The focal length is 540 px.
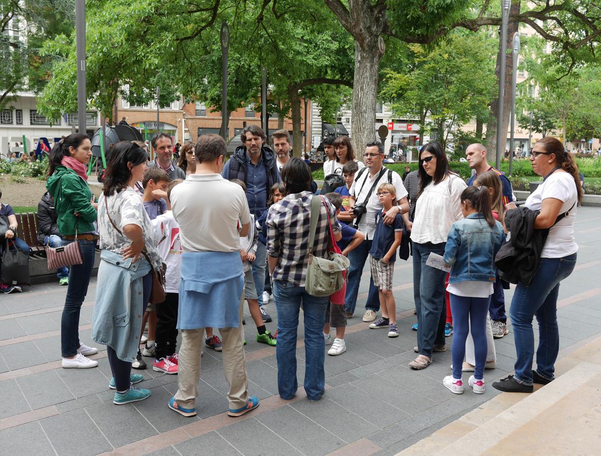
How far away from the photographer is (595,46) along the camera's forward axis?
17.8 metres

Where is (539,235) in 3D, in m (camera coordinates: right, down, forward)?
(1.78, 0.05, 4.01)

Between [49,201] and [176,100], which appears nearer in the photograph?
[49,201]

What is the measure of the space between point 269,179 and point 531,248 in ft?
9.69

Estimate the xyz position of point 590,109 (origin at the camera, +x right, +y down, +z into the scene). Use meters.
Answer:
(22.02, -8.96, 40.78)

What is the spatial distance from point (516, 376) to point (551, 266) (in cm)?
94

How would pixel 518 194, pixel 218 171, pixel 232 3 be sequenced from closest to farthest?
pixel 218 171 < pixel 232 3 < pixel 518 194

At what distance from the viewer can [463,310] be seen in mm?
4266

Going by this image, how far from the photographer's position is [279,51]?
52.4 ft

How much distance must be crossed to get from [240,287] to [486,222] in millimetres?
1974

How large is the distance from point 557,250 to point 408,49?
782 inches

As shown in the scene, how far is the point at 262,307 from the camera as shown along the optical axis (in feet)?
20.6

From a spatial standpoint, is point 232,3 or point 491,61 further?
point 491,61

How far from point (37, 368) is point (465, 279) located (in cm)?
371

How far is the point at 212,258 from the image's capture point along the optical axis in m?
3.67

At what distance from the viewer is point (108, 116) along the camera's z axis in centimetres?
1509

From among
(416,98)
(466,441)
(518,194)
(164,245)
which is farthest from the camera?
(416,98)

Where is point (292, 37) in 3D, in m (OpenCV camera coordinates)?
(-0.26, -5.99, 16.88)

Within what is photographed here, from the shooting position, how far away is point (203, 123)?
54.1 meters

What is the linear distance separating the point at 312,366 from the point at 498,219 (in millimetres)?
2223

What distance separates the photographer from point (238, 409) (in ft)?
12.6

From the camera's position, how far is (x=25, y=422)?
3.76m

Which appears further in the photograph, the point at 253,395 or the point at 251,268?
the point at 251,268
